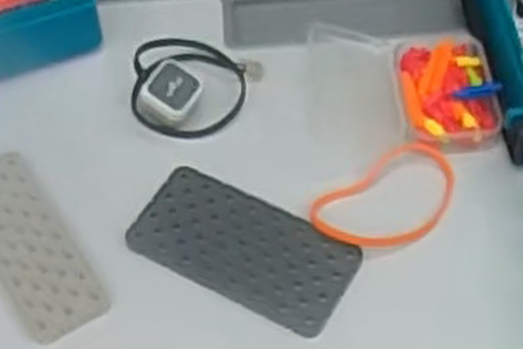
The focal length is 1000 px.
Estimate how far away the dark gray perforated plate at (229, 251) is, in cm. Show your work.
Opposite edges: (148, 201), (342, 297)
Physical size ≈ 9.9 cm
Apparent size = √((342 - 148)² + (297 - 201)²) = 216 px
Distance = focal length × physical size / apparent size = 1000 × 9.9 / 216 = 45.8 cm
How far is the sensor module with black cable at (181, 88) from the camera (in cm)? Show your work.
Opposite edges: (131, 88), (248, 88)
Physical size ≈ 5.8 cm
Apparent size = 248 - 131 = 117 px
Distance = focal length × physical size / apparent size = 1000 × 5.8 / 117 = 49.6 cm
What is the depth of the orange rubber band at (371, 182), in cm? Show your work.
Opposite edges: (321, 235), (446, 155)
Physical size ≈ 6.8 cm
Apparent size = √((446 - 321)² + (235 - 155)²) = 148 px
Distance = focal length × physical size / apparent size = 1000 × 6.8 / 148 = 45.9 cm
